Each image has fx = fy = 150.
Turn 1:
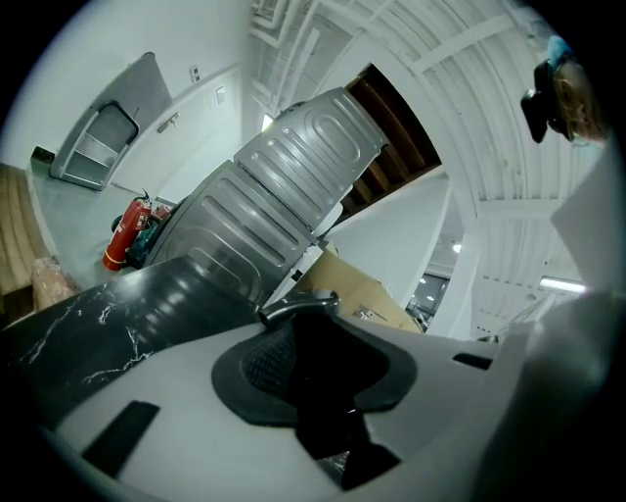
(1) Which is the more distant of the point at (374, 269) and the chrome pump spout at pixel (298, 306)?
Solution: the point at (374, 269)
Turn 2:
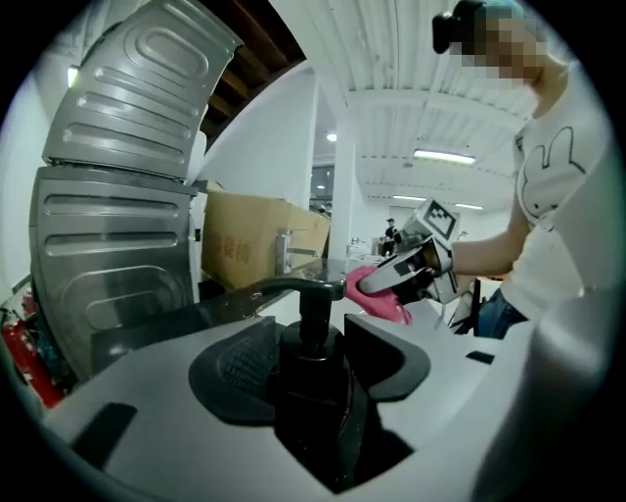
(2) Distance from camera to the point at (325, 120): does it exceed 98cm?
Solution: yes
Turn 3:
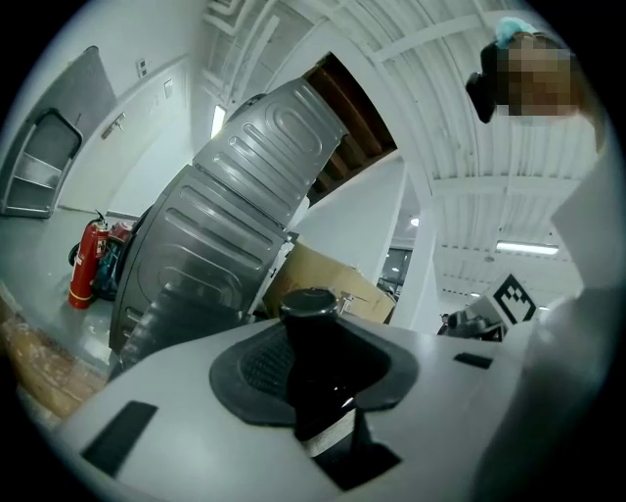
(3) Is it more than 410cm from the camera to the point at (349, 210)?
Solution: no
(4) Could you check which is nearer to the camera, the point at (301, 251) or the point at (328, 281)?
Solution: the point at (328, 281)
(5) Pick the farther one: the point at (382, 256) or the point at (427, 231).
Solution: the point at (427, 231)
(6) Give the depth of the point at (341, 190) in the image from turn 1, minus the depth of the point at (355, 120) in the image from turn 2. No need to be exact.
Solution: -101cm
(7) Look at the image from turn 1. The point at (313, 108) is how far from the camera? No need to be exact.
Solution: about 59cm
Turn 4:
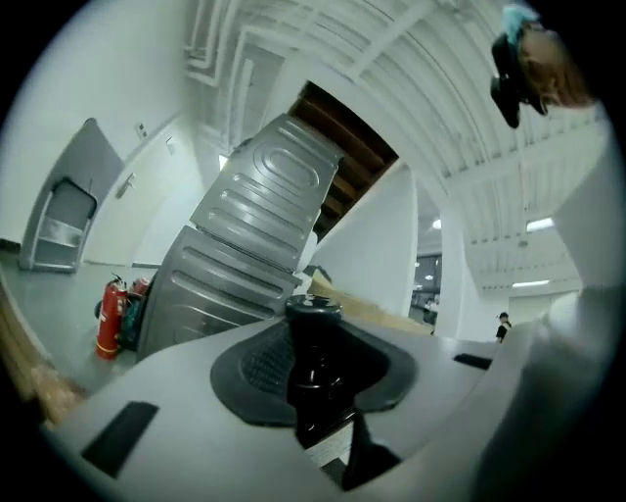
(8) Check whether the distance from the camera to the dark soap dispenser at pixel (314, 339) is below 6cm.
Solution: no
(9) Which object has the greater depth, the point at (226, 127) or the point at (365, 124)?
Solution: the point at (226, 127)
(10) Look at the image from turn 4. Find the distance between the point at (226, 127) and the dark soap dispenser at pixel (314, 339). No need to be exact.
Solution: about 252cm
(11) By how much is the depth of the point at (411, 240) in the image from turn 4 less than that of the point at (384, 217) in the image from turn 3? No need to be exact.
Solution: 25cm
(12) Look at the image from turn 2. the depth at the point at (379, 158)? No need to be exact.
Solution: about 297cm
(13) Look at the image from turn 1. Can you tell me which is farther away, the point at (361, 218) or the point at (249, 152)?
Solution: the point at (361, 218)
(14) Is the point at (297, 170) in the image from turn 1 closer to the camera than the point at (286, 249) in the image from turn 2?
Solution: no
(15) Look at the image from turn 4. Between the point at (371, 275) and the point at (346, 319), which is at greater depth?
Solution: the point at (371, 275)
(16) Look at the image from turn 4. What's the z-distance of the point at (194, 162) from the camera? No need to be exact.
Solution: about 209cm
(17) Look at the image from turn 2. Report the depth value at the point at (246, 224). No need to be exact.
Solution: about 56cm
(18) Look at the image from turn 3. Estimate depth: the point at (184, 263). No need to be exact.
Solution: about 42cm
